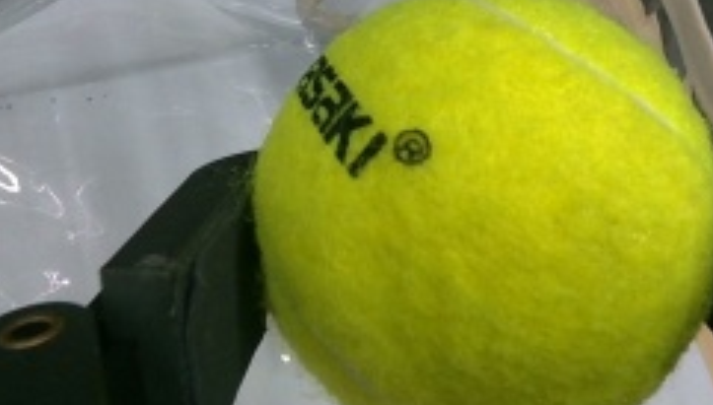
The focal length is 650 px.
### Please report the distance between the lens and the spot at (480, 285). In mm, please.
68 mm

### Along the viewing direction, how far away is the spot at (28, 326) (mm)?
70 mm

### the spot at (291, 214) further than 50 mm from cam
yes

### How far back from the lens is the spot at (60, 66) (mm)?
321 mm

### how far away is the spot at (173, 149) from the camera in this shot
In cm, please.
33 cm

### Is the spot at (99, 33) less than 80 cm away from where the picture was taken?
yes

